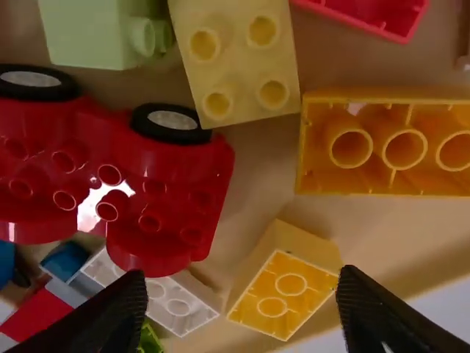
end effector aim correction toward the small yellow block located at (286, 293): Right: 2 cm / down: 3 cm
